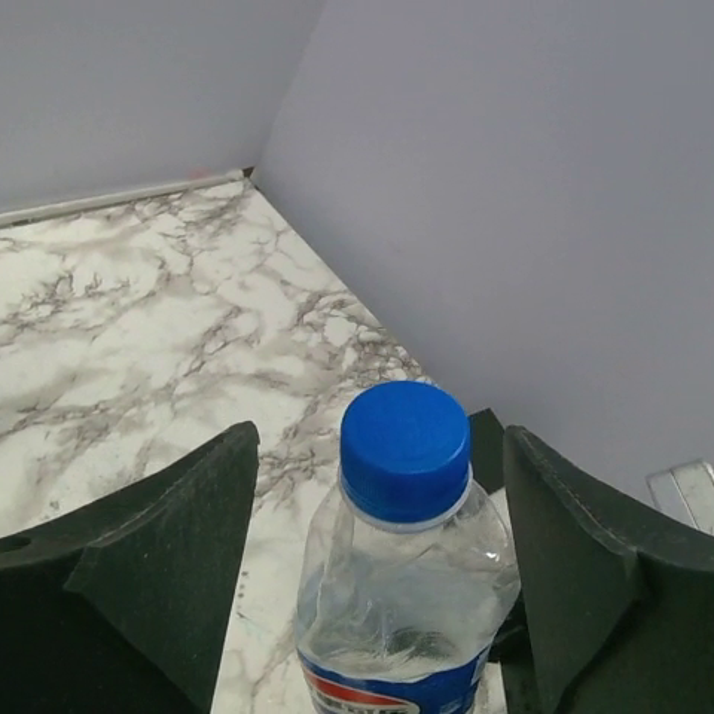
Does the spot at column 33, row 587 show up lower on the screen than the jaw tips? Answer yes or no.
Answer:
Yes.
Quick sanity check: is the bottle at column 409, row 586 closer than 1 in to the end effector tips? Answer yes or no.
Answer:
No.
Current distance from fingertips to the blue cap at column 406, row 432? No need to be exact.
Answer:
2 cm.
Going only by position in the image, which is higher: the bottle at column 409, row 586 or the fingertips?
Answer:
The fingertips.
